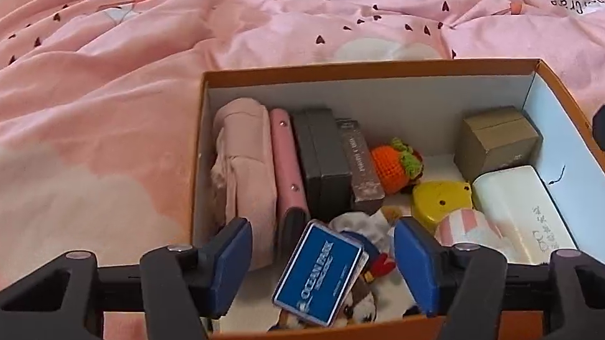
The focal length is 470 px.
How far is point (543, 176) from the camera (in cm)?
39.2
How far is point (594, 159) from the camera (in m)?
0.318
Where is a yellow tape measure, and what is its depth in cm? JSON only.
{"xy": [440, 201], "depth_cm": 39.0}
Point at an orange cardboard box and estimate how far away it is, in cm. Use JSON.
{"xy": [602, 166], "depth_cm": 30.8}
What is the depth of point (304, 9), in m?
0.614
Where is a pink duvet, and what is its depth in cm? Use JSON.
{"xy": [322, 1], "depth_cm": 63.3}
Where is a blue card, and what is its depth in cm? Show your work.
Position in the image: (319, 273)
Opposite edges: (288, 260), (349, 292)
Span in the image = √((349 - 288)² + (292 - 260)²) = 69 px
Real span ≈ 4.3 cm
Distance = focal length × real span / span in the image = 470 × 4.3 / 69 = 29.3 cm
